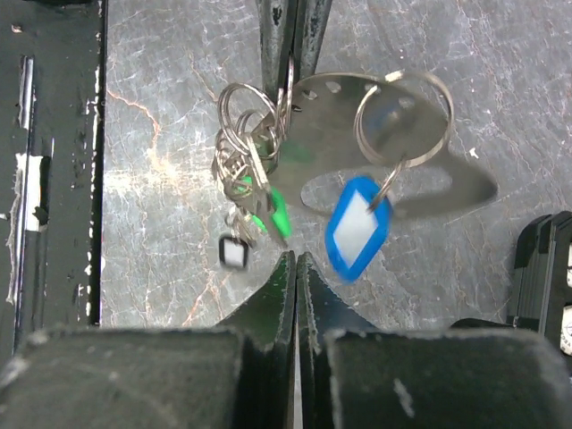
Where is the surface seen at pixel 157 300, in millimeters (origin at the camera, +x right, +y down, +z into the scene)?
(-112, 76, 342)

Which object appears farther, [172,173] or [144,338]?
[172,173]

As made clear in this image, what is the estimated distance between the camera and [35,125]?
368 millimetres

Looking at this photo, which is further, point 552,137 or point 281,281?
point 552,137

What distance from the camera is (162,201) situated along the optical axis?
357mm

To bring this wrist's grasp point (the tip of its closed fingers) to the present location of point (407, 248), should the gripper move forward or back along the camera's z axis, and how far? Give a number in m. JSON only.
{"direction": "forward", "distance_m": 0.199}

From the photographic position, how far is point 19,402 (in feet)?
0.10

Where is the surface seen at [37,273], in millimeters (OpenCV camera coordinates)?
(-218, 52, 346)

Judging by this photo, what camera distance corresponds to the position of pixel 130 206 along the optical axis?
0.36 meters

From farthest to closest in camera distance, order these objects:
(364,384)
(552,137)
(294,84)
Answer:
(552,137) > (294,84) > (364,384)

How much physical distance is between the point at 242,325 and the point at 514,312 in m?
0.32

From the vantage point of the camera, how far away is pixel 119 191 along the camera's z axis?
35.8cm

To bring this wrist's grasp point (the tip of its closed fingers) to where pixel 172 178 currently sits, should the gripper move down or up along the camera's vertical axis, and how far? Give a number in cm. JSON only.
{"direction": "up", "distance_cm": 5.1}

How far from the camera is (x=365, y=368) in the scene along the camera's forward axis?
32mm

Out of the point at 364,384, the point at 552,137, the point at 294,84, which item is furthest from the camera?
the point at 552,137

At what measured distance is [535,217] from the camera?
353 mm

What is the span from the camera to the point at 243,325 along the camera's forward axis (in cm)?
8.0

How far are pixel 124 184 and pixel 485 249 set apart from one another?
33.7cm

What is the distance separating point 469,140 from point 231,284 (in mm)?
262

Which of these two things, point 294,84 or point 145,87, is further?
point 145,87

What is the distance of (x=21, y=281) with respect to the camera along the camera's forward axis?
0.34 metres

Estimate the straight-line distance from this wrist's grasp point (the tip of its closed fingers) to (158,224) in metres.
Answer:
0.24

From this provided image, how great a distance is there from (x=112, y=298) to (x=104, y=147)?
140mm

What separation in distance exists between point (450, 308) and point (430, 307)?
18 mm

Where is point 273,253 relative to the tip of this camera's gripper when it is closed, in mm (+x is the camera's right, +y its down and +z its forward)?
(-15, 18, 199)

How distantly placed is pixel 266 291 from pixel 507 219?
1.075ft

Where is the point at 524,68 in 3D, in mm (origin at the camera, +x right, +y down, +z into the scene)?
(240, -147, 378)
